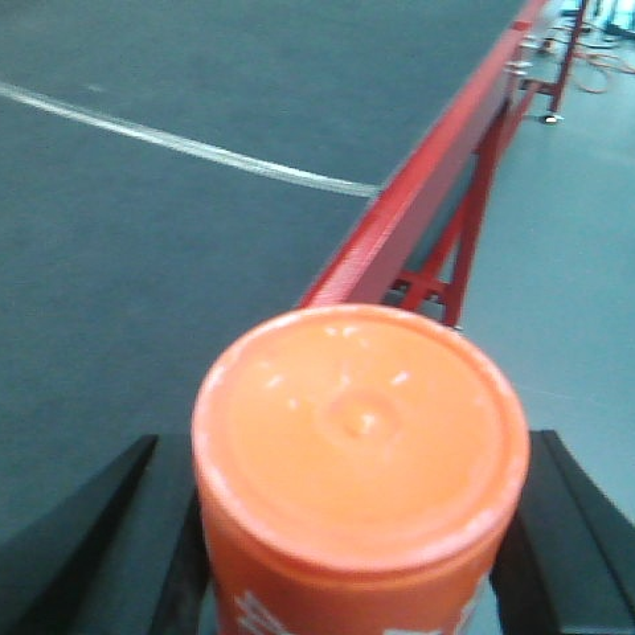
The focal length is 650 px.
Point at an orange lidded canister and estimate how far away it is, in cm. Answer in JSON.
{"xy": [361, 422], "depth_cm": 9.5}
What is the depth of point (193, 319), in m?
0.565
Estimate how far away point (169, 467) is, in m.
0.104
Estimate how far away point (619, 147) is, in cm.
230.7
